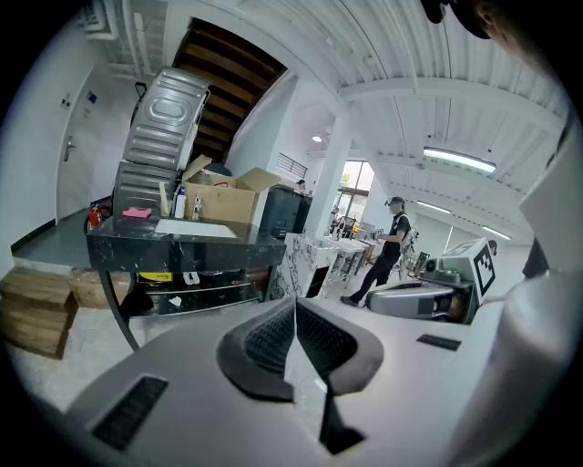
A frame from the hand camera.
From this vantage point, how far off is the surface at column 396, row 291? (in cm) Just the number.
12.9
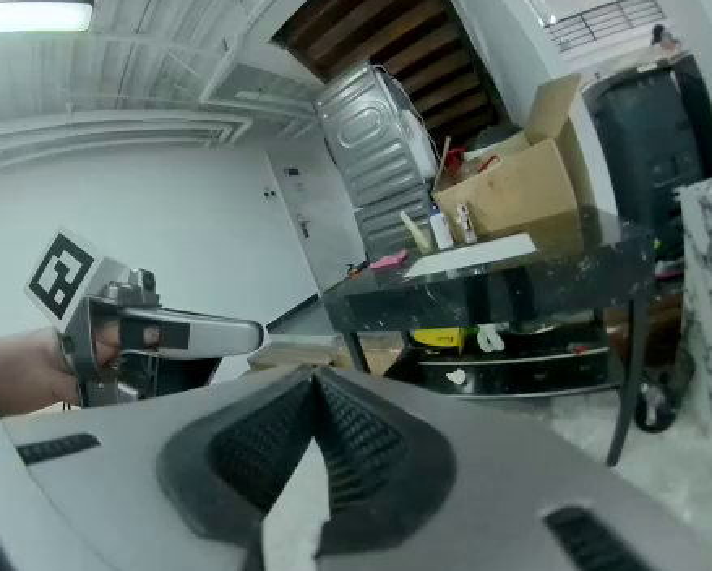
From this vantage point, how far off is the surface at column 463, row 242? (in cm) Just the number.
101.2
